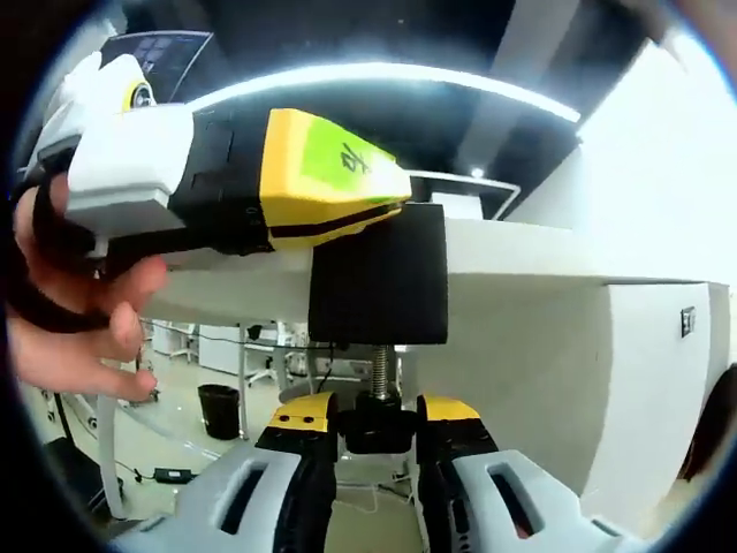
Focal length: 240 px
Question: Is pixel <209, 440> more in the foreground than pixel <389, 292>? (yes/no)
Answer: No.

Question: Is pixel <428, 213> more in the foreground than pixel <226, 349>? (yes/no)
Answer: Yes.

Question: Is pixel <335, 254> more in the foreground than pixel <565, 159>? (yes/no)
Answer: Yes.

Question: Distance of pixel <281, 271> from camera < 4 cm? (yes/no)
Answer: No.

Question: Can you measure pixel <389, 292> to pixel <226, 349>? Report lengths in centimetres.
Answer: Somewhere around 284 cm.

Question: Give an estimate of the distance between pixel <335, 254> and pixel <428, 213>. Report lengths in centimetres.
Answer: Best guess: 4 cm.

